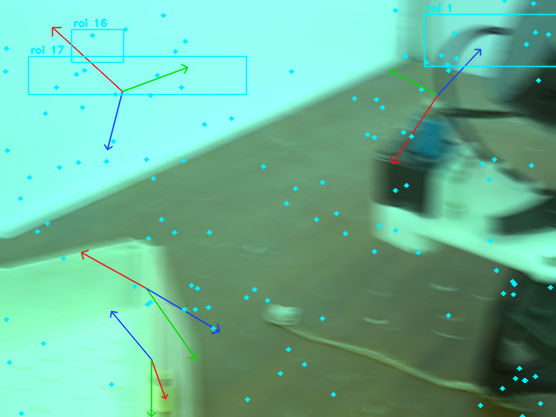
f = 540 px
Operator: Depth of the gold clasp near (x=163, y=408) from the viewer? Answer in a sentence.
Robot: It's about 23.5cm away.
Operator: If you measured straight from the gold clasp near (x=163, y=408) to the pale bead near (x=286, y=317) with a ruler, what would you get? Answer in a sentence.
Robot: It's about 13.9cm.
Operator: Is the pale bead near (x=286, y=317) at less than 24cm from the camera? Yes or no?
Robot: No.
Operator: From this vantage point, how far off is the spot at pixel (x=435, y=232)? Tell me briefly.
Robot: Estimated at 24.7cm.
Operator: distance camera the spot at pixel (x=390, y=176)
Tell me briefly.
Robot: Depth: 25.5cm.
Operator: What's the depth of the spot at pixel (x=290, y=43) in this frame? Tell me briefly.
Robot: Looks like 68.4cm.
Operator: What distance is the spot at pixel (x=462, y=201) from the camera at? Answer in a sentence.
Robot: Its depth is about 24.6cm.
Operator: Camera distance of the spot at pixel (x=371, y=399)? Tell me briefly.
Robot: Around 30.1cm.
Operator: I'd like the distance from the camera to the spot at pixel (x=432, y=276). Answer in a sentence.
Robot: I'd say 37.3cm.
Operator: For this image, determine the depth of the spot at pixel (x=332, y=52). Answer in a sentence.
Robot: It's 72.9cm away.
